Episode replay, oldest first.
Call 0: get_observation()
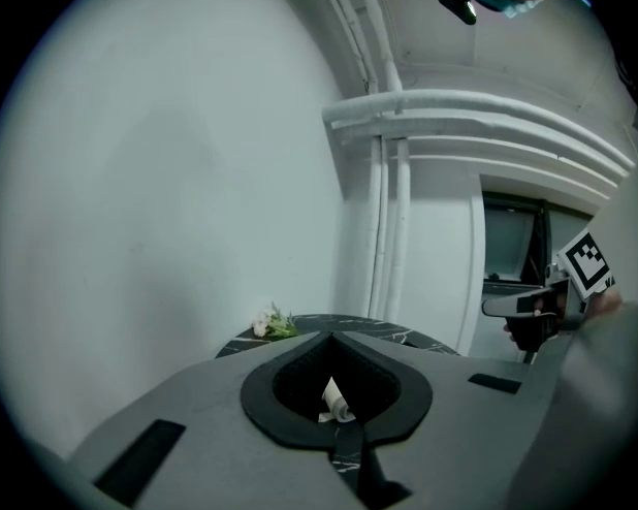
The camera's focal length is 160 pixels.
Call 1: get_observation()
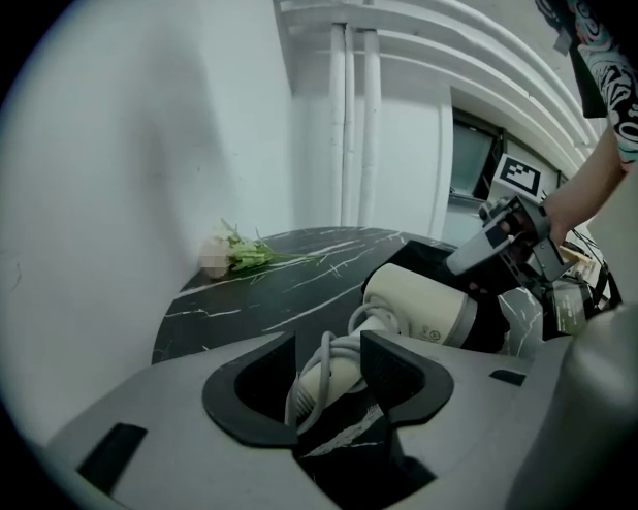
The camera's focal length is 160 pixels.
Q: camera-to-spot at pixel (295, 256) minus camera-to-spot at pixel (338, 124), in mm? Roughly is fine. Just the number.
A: -266
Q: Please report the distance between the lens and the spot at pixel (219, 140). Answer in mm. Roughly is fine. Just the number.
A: 321
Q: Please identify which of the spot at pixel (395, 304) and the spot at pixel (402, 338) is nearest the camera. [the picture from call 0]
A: spot at pixel (402, 338)
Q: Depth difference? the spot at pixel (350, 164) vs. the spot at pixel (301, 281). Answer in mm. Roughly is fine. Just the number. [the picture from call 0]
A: 419
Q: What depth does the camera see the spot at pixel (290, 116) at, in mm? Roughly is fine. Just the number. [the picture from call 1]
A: 788
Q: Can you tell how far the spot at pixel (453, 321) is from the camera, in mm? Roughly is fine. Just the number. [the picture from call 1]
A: 106
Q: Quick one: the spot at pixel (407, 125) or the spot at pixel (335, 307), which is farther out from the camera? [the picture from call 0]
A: spot at pixel (335, 307)
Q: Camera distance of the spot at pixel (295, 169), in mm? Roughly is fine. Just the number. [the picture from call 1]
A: 926
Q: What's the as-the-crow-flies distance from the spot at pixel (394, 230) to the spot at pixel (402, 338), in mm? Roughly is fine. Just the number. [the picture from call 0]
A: 625
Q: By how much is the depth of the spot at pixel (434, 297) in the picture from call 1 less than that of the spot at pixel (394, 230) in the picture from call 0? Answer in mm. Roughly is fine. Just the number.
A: 777
